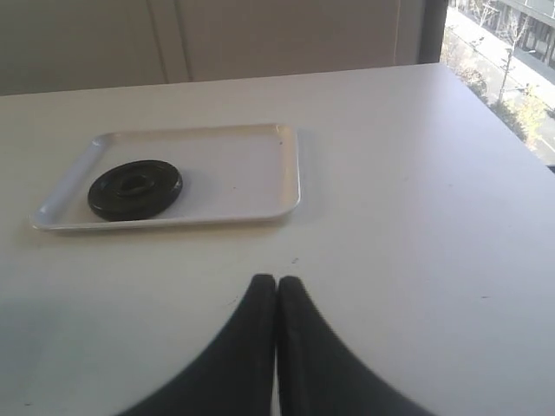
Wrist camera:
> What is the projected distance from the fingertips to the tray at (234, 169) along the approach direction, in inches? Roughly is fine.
14 inches.
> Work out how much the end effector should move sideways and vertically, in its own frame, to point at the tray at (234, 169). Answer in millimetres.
42 millimetres left, then 72 millimetres down.
